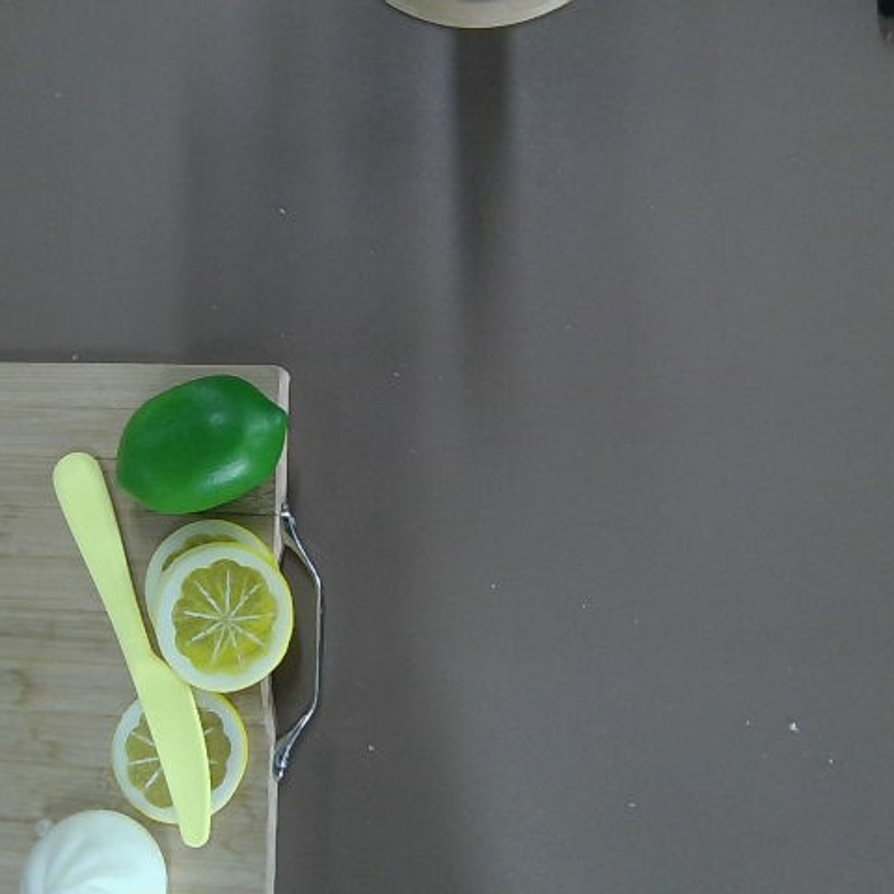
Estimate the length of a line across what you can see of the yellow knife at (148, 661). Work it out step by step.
Real size ≈ 16.8 cm
Opposite edges: (72, 453), (209, 827)
Apparent size = √((209 − 72)² + (827 − 453)²) = 398 px
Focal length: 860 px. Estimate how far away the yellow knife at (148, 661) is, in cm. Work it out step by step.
Depth = focal length × real size ÷ apparent size = 860 × 16.8 ÷ 398 = 36.3 cm
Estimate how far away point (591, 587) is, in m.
0.37
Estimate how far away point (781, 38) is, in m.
0.37
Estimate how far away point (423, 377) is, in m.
0.38
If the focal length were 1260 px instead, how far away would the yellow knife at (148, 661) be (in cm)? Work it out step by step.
Depth = focal length × real size ÷ apparent size = 1260 × 16.8 ÷ 398 = 53.2 cm
